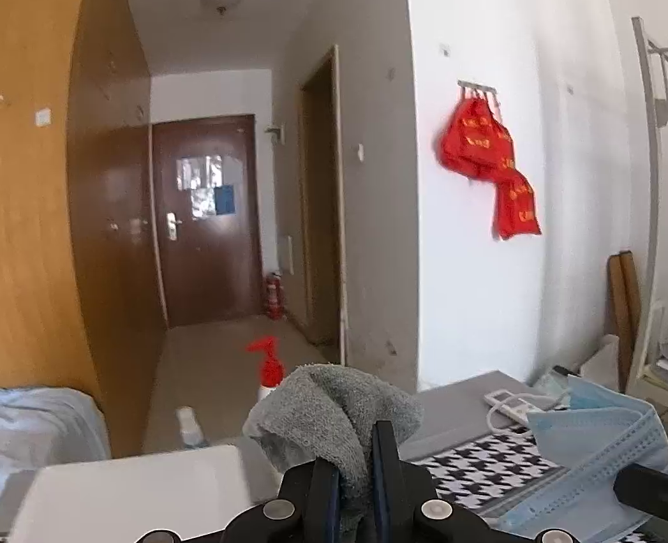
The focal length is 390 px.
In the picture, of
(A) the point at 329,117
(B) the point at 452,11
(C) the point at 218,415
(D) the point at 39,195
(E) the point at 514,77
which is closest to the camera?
(D) the point at 39,195

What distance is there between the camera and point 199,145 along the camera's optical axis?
11.651 feet

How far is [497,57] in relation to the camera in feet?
4.815

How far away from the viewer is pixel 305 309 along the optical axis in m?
3.135

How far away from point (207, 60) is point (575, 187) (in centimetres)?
319.8

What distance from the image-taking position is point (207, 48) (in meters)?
2.898

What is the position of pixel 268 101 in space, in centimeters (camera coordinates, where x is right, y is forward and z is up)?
(-66.6, 370.7, 174.2)

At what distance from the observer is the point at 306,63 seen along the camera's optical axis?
2572 mm

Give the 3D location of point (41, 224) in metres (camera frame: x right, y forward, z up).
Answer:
(-1.026, 1.097, 0.207)

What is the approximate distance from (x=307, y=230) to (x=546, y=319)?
5.806 feet

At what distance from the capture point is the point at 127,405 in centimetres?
159.9

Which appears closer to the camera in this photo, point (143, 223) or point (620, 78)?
point (620, 78)

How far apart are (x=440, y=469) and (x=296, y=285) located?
2939 mm

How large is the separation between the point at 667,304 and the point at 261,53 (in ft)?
11.720

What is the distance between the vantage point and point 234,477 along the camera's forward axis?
0.773ft

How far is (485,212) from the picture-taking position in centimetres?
155.1

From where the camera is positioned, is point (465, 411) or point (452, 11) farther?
point (452, 11)

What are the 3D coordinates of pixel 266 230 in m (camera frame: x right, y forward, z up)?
(-0.675, 3.895, 0.417)

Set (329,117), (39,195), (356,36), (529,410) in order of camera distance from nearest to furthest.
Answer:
(529,410) → (39,195) → (356,36) → (329,117)

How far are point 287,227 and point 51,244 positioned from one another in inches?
94.92

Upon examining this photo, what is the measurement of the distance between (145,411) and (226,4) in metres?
2.655

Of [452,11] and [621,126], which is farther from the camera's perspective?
[621,126]

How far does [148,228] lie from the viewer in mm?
3170
